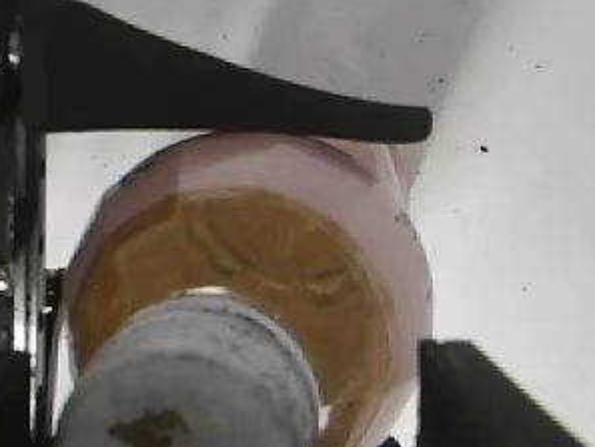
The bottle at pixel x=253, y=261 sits 14.2 cm from the camera.
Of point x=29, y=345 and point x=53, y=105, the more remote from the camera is point x=29, y=345.
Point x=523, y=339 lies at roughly 32.5 cm from the camera.
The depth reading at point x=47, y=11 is 15.4 cm.
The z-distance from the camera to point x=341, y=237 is 14.8 cm.
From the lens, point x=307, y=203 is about 14.9 cm away.
